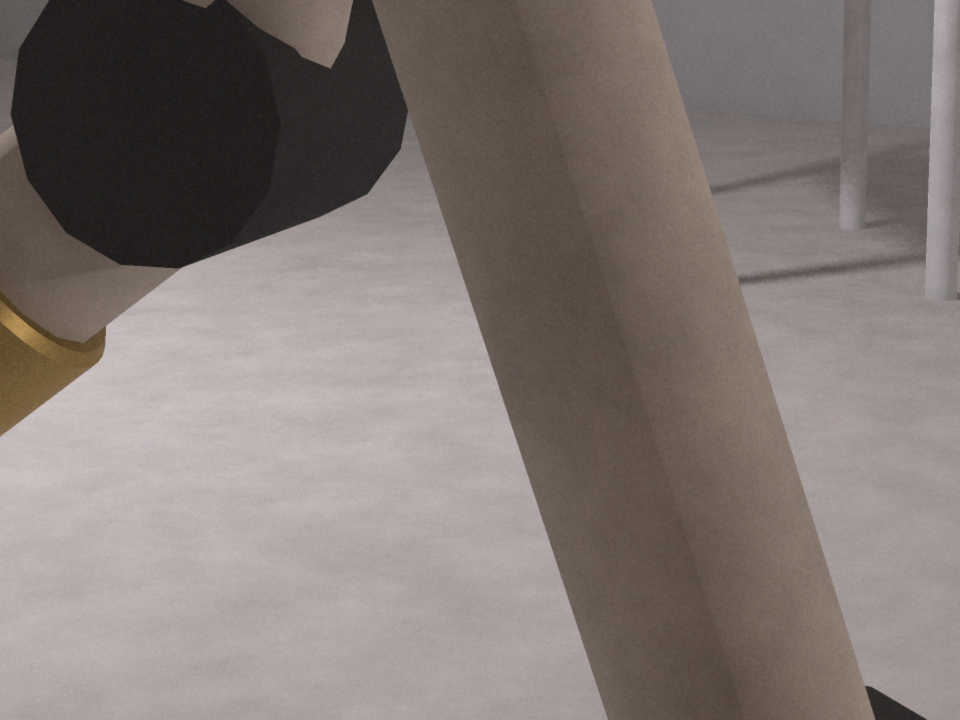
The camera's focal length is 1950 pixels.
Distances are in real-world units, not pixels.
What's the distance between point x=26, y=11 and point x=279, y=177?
429.3 centimetres

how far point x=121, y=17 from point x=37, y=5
423.7 centimetres

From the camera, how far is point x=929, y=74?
295.6 centimetres

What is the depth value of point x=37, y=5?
453.8 centimetres

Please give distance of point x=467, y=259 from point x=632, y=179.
4.1 centimetres

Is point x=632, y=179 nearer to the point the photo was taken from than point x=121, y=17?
Yes

